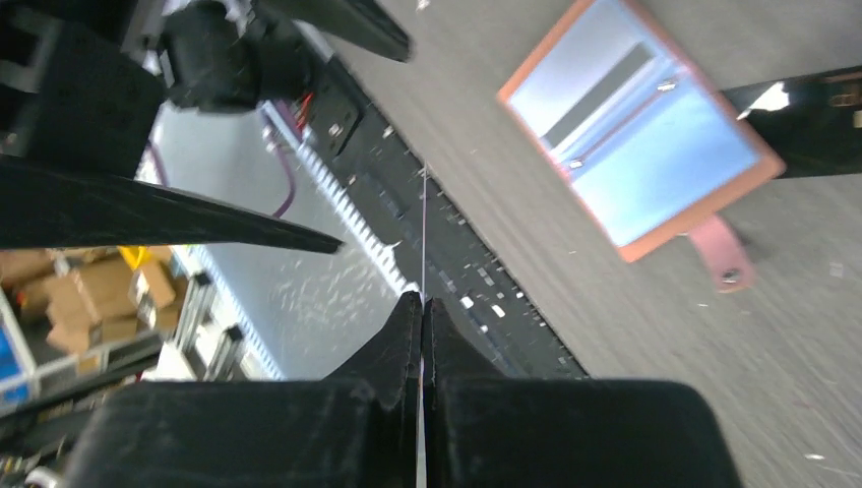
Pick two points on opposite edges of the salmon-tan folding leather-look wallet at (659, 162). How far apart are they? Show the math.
Physical span ≈ 18.9 cm
Endpoints: (546, 37), (746, 258)
Apparent span = √((746 - 546)² + (258 - 37)²) = 298 px
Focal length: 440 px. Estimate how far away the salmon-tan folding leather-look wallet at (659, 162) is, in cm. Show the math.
Depth = focal length × physical span / apparent span = 440 × 18.9 / 298 = 27.9 cm
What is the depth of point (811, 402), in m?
0.267
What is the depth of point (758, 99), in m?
0.242
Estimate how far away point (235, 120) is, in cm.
58.5
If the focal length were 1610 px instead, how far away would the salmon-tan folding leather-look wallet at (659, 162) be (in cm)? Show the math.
Depth = focal length × physical span / apparent span = 1610 × 18.9 / 298 = 102.1 cm
